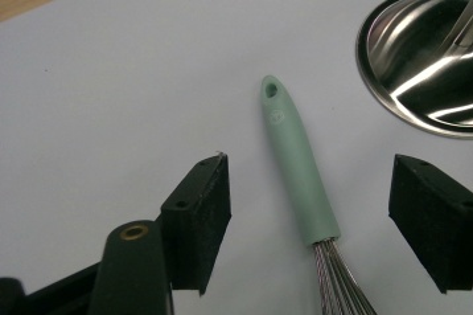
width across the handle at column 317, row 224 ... 2.1 cm
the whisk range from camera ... 15.2 cm
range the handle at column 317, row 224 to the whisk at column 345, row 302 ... 4.3 cm
